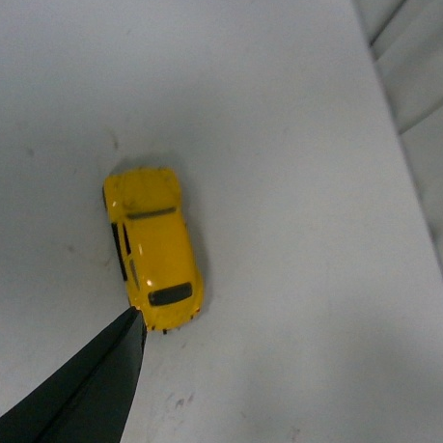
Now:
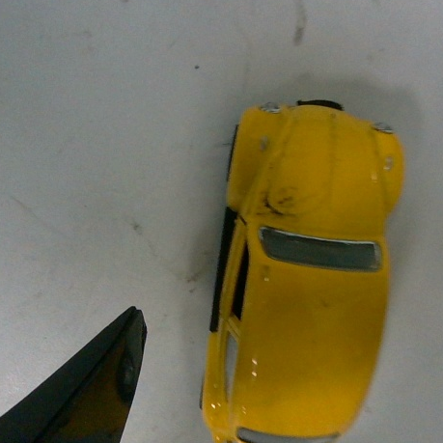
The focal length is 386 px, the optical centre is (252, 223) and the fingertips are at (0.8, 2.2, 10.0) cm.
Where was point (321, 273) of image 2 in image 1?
[154, 219]
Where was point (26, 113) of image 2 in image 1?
out of view
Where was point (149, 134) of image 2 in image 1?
[62, 207]
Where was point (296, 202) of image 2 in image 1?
[136, 202]
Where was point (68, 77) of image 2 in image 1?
[13, 195]
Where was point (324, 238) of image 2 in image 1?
[153, 210]
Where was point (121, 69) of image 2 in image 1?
[39, 183]
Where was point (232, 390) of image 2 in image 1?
[139, 282]
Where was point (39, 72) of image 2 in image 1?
out of view
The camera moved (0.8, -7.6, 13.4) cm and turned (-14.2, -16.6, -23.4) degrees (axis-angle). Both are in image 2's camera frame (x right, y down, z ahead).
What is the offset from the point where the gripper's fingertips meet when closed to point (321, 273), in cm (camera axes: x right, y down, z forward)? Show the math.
In image 1: (154, 219)
Lens distortion: small
Corrected for the turn = (154, 219) rotated by (14.2, 16.6, 23.4) degrees = (293, 108)
Disparity in y = 108 − 273 = -165 px
Pixels from centre = 108 − 223 = -115 px
Depth = (focal length × move down − pixels from centre × move ahead) ÷ disparity = (386 × (-7.6) − (-115) × 13.4) ÷ (-165) = (-2933.6 − (-1541)) ÷ (-165) = -1392.6 ÷ (-165) = 8.4 cm
Right of the camera = (x − centre x) × depth ÷ focal length = (321 − 252) × 8.4 ÷ 386 = 1.5 cm
Down from the camera = (y − centre y) × depth ÷ focal length = (273 − 223) × 8.4 ÷ 386 = 1.1 cm
Offset = (right, down, depth) − fingertips = (1.5, 1.1, 8.4) − (0.8, 2.2, 10.0) = (0.7, -1.1, -1.6) cm
If I closed now, would that point be between the fingertips? no
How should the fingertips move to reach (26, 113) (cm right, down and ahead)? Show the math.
In image 1: out of view, so can't triangulate
Depth by eye ≈ 10.9 cm
Right of the camera ≈ -6.5 cm
Down from the camera ≈ -3.2 cm
Offset = (right, down, depth) − fingertips = (-6.5, -3.2, 10.9) − (0.8, 2.2, 10.0) = (-7.3, -5.4, 0.9) cm
If I closed now, would that point be between the fingertips? no
